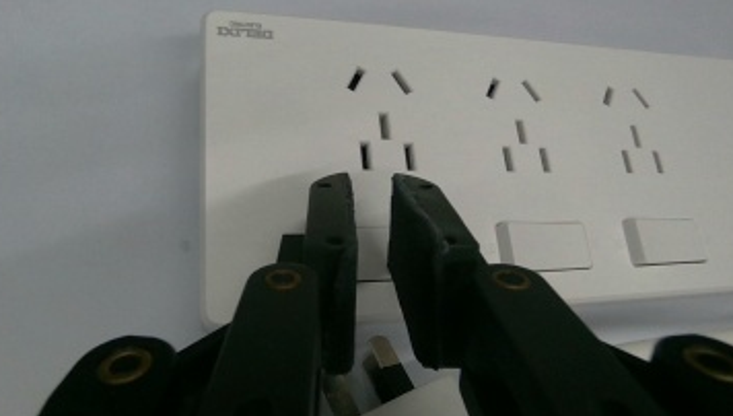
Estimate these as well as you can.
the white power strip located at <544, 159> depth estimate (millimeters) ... 140
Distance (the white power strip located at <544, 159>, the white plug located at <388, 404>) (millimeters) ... 87
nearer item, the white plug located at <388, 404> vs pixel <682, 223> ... white plug located at <388, 404>
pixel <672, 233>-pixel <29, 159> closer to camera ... pixel <29, 159>
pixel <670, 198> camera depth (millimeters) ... 148
